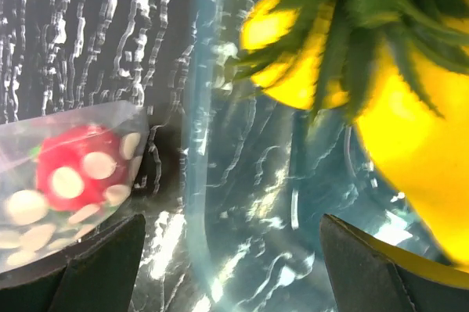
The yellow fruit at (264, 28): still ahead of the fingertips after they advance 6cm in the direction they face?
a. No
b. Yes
b

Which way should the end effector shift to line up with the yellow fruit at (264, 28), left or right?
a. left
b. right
b

